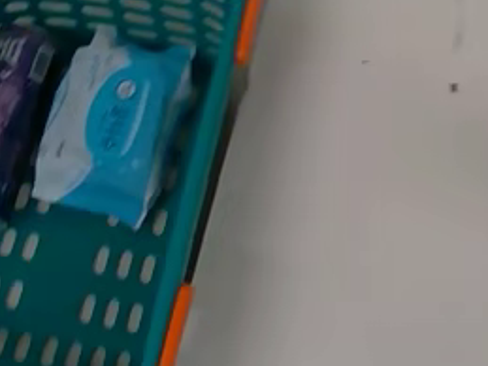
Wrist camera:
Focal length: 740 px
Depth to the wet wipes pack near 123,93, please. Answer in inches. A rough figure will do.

22 in from the camera.

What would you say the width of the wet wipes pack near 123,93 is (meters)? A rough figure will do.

Probably around 0.09 m.

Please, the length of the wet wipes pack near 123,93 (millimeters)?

Looks like 134 mm.

